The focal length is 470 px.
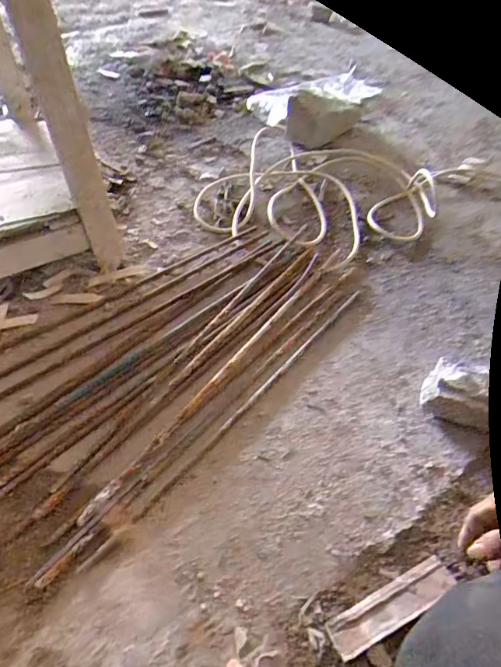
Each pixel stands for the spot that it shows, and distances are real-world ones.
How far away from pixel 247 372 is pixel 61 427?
0.945 feet

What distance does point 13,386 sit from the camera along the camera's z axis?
28.61 inches

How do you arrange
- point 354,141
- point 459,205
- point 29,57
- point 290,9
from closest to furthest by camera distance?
point 29,57 < point 459,205 < point 354,141 < point 290,9

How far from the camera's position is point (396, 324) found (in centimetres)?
81.8

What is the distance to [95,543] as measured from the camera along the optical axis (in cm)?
57.7

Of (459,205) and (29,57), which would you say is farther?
(459,205)

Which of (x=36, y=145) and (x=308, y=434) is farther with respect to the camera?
(x=36, y=145)

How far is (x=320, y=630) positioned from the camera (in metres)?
0.52

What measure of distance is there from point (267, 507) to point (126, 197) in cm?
76.8

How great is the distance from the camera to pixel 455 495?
0.62m

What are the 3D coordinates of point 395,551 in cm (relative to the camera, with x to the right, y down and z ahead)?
(18.1, 27.2, 57.9)

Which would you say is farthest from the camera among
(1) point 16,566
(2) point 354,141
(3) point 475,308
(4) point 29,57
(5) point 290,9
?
(5) point 290,9

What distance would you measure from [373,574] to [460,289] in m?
0.54

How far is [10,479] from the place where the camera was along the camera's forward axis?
2.089 ft

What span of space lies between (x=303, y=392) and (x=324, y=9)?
5.786 ft

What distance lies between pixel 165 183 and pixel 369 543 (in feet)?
2.89

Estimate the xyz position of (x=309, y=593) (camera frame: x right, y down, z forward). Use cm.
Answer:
(6.9, 30.6, 54.8)

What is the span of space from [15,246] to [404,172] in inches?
34.17

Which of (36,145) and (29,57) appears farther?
(36,145)

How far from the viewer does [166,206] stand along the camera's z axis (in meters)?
1.05

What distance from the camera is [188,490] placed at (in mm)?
623

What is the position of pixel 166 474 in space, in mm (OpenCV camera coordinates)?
(-114, 193, 635)

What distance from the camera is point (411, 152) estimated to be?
119.9 cm
